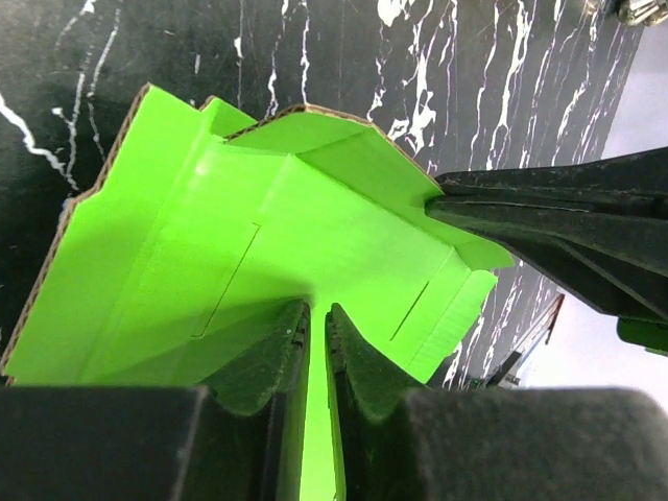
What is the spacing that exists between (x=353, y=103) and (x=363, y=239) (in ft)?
0.15

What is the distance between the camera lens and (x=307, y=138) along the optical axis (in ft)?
0.34

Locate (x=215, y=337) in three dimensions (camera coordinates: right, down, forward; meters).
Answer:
(-0.032, 0.024, 0.122)

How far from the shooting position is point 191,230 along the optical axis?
0.10 m

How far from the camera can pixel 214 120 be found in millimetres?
95

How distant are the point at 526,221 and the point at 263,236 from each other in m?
0.07

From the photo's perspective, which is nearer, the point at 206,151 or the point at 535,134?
the point at 206,151

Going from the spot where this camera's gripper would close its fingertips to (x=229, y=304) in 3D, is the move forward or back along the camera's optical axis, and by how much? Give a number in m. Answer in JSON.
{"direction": "back", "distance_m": 0.027}

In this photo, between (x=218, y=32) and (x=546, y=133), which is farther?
(x=546, y=133)

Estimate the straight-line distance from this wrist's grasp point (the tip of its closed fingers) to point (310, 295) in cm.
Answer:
0.4

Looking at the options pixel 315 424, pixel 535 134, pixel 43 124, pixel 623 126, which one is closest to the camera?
pixel 43 124

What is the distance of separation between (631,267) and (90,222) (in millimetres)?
143

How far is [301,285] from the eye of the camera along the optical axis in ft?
0.47

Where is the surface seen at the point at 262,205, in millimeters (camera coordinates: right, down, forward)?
(-18, -12, 116)

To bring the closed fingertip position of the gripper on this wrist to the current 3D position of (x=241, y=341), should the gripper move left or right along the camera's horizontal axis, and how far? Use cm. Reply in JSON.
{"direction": "left", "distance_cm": 2.1}

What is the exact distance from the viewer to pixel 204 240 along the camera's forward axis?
107 millimetres

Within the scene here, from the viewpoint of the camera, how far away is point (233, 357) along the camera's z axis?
0.427ft

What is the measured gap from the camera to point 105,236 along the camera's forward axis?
0.287 feet

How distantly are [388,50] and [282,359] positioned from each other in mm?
114

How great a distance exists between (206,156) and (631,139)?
2.117ft

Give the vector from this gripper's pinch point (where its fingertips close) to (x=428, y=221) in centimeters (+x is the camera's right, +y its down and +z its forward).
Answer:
(4.3, -3.0, 2.7)

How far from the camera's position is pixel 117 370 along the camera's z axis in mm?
103

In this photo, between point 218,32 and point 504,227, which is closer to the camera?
point 218,32

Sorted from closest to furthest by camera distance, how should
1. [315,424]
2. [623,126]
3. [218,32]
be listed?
1. [218,32]
2. [315,424]
3. [623,126]

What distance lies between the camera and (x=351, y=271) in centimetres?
16.3

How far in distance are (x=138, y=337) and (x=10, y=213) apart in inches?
1.52

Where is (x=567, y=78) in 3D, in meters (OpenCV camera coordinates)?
(0.174, -0.128, 0.340)
